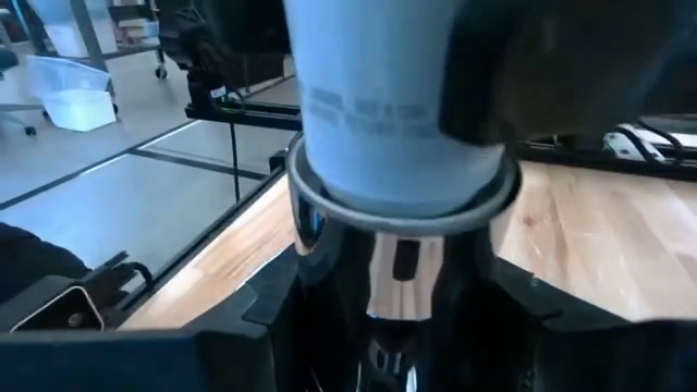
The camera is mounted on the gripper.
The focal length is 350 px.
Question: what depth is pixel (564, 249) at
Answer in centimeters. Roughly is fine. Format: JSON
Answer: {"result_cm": 32}

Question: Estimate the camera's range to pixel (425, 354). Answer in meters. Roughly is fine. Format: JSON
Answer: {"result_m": 0.07}

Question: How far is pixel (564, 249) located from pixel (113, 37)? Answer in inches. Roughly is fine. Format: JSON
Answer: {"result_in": 146}

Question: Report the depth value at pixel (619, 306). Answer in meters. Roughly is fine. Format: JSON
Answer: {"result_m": 0.26}

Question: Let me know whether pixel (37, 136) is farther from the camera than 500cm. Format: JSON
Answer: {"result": false}

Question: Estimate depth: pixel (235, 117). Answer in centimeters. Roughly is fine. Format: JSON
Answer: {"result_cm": 62}

